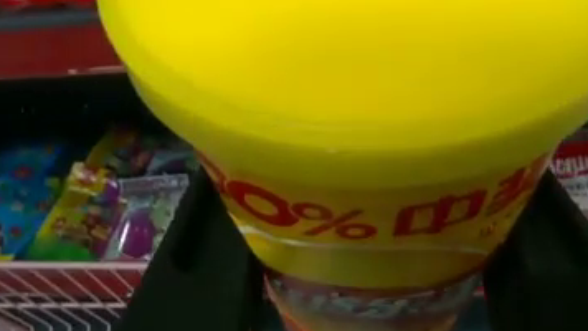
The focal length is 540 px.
**Please determine how far apart point (47,174) and point (388,259) are. Measure in centimeters.**
94cm

**what is distance of point (240,40) to the camera
Measure in centimeters.**
5cm

**Depth-wise, which is further back, point (23,239) or point (47,300)?**
Point (23,239)

**Point (25,55) is less than 90cm from camera, true? Answer yes or no.**
Yes

**dist point (47,300) to point (25,55)? Measure in centimeters.**
28cm

**How far off is point (23,239) from point (303,240)? Measure in centimeters.**
87cm

**camera to point (388,259) distance pls
Measure in centimeters.**
7cm

